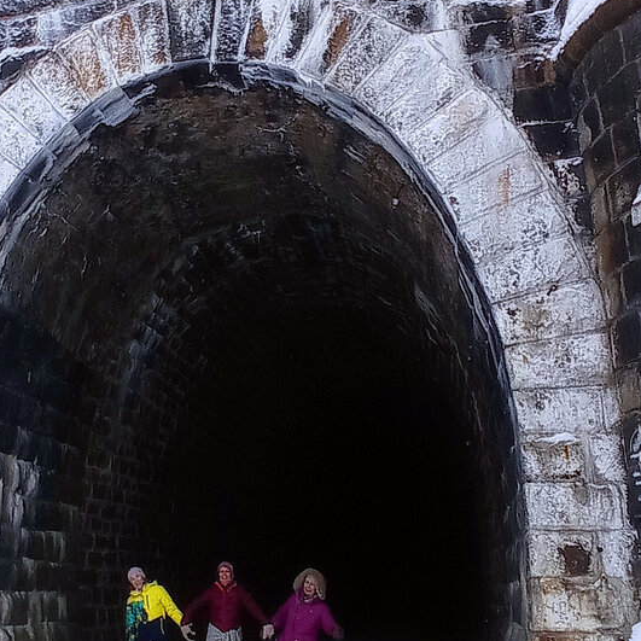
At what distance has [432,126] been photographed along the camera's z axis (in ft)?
18.1

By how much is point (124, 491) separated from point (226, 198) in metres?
2.83

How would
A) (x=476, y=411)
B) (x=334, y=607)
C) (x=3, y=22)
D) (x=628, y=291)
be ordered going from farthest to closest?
1. (x=334, y=607)
2. (x=476, y=411)
3. (x=3, y=22)
4. (x=628, y=291)

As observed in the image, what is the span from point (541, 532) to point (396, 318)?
16.1 ft

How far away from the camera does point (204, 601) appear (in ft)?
22.8

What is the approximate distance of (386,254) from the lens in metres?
7.92

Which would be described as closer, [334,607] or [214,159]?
[214,159]

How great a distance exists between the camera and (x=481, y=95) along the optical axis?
550cm

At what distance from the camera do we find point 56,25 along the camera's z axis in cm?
617

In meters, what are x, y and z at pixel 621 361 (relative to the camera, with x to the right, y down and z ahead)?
(1.46, 0.21, 4.98)

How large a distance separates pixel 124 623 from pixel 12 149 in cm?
447

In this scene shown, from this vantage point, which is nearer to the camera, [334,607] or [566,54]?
[566,54]

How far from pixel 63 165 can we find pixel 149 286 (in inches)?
83.9

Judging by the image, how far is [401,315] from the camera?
31.0 ft

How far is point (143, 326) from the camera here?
8439 mm

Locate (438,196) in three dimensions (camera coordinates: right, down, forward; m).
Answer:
(0.64, -0.68, 5.54)

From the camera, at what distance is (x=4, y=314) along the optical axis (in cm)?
643

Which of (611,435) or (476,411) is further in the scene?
(476,411)

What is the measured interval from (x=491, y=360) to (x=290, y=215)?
117 inches

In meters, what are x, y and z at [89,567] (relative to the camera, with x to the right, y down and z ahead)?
(-1.90, 2.04, 7.85)

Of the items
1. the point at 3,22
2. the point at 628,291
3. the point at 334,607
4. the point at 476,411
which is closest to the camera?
the point at 628,291

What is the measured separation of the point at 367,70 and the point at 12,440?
11.5 feet

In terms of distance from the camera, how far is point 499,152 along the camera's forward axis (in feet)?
17.7
